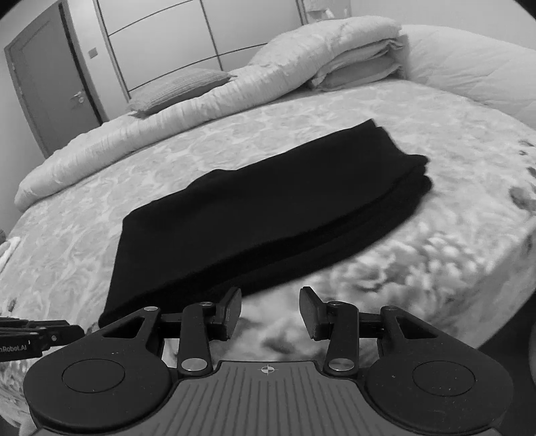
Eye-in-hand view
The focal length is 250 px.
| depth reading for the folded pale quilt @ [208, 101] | 77 cm |
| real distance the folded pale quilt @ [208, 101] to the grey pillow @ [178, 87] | 16 cm |
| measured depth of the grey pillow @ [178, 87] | 79 cm |
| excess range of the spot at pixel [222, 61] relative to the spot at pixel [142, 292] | 152 cm |
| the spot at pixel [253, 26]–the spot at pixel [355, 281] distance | 236 cm |
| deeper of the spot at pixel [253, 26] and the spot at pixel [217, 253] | the spot at pixel [253, 26] |
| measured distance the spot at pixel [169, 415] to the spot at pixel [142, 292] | 27 cm |
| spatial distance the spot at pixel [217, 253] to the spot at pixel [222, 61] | 222 cm |
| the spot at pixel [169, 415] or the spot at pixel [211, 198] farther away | the spot at pixel [211, 198] |
